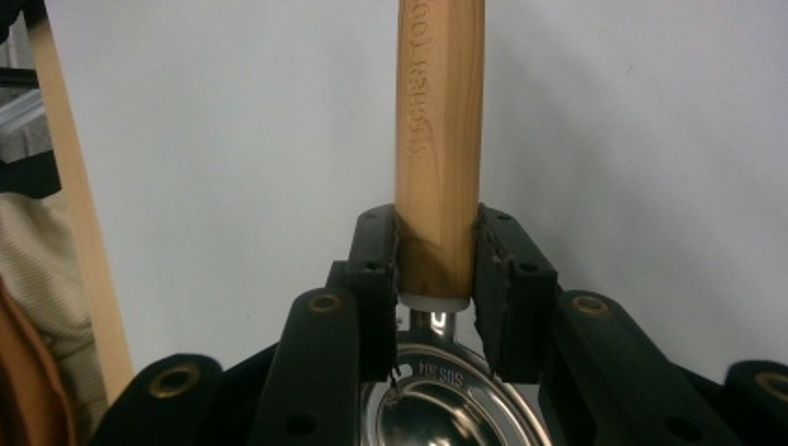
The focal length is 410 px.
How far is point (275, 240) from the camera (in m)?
0.18
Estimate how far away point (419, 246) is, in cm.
9.6
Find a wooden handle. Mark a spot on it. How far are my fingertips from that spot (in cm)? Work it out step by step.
Where the fingertips would meet: at (425, 246), depth ~ 11.2 cm
Wooden handle: at (441, 23), depth ~ 9.3 cm
Forward = object depth - fingertip depth = 9.3 - 11.2 = -1.9 cm
Right of the fingertips ~ 0.2 cm
Down from the fingertips ~ -5.3 cm
Total distance = sqrt(forward**2 + right**2 + down**2) = sqrt((-1.9)**2 + 0.2**2 + (-5.3)**2) = 5.6 cm
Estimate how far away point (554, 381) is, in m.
0.07
